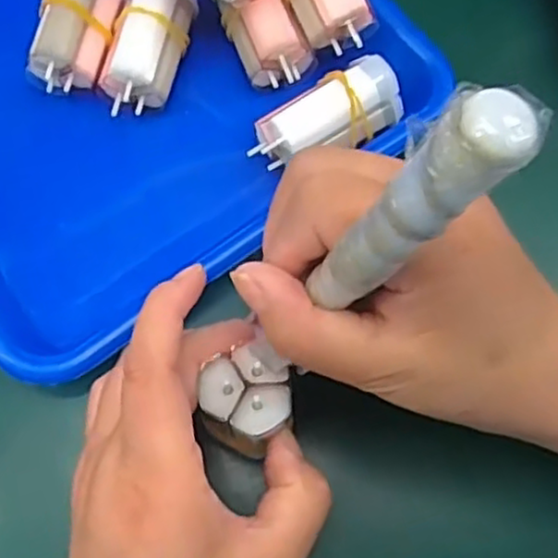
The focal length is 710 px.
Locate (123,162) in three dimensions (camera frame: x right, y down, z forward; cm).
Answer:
(-8.0, -6.0, 36.0)

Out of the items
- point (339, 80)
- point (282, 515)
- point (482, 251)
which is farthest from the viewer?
point (339, 80)

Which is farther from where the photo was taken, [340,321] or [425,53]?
[425,53]

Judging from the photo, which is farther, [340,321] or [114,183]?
[114,183]

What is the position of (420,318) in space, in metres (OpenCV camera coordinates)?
(0.042, 0.011, 0.212)

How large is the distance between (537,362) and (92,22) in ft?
0.856

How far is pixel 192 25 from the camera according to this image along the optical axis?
1.186 ft

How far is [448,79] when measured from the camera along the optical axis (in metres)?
0.337

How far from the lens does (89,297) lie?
329 millimetres

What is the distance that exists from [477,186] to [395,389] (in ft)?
0.317

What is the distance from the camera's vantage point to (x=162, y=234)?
34.7 centimetres

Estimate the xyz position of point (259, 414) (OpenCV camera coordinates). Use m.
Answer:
(-0.007, 0.048, 0.256)

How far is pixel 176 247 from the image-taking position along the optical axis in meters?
0.341

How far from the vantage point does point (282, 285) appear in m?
0.221

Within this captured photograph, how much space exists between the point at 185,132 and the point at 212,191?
0.037 metres

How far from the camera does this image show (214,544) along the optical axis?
8.89 inches

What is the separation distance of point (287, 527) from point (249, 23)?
0.231m

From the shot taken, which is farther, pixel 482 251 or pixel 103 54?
pixel 103 54

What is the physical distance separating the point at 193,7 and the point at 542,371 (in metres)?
0.249

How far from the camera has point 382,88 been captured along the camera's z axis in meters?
0.327

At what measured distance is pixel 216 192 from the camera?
13.80 inches

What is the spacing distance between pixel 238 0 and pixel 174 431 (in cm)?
20.6

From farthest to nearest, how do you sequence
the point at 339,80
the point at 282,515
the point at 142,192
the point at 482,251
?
1. the point at 142,192
2. the point at 339,80
3. the point at 282,515
4. the point at 482,251
